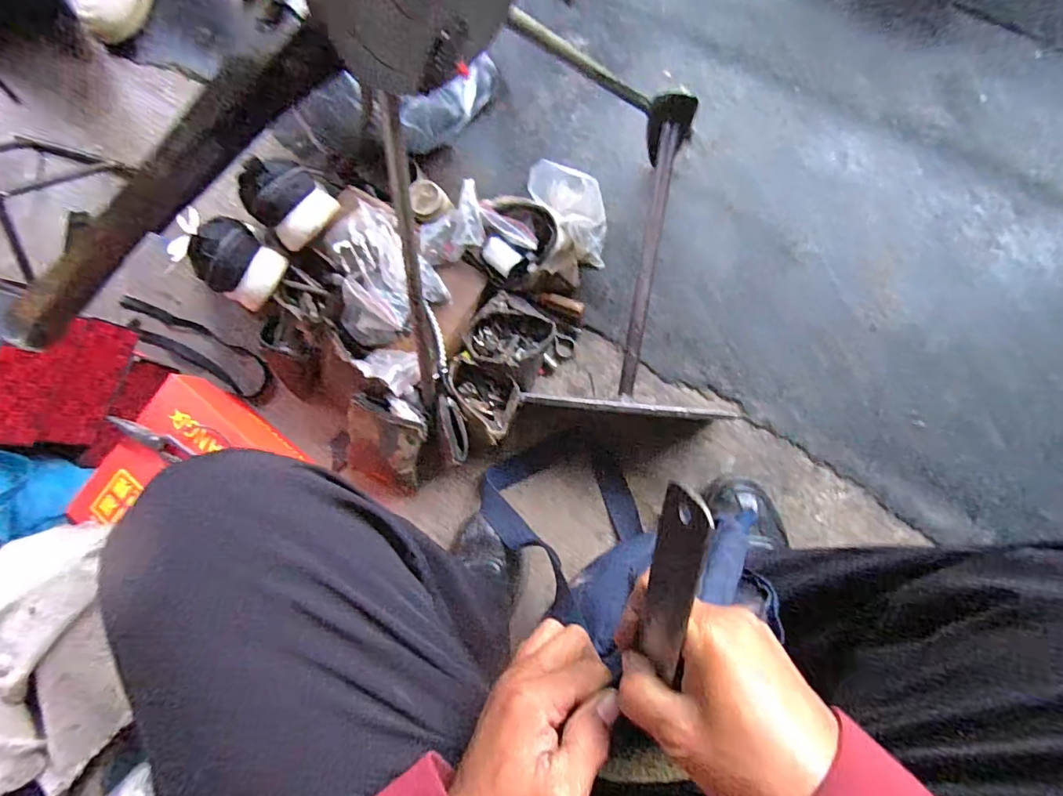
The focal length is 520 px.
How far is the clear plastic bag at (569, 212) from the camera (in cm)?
69.0
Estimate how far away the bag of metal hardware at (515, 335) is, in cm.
68.0
